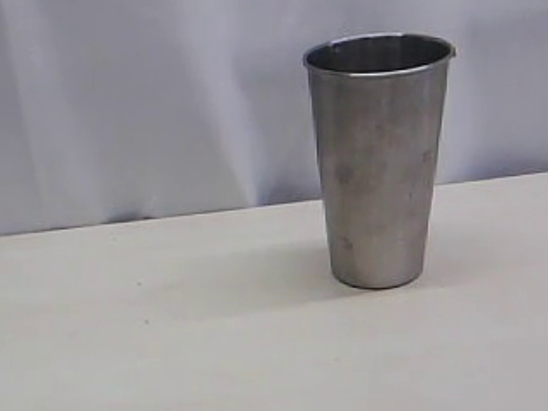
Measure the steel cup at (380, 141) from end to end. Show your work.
Physical size: about 15.9 cm
Opposite edges: (380, 35), (380, 288)
Size in the image = 288 - 35 = 253 px
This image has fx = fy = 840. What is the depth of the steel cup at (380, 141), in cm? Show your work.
Depth = focal length * physical size / size in the image = 840 * 15.9 / 253 = 52.8 cm
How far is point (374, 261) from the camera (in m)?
0.537
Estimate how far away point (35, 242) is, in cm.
67.3
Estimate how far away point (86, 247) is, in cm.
65.3
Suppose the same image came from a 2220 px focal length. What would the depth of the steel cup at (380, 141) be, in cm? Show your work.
Depth = focal length * physical size / size in the image = 2220 * 15.9 / 253 = 139.5 cm
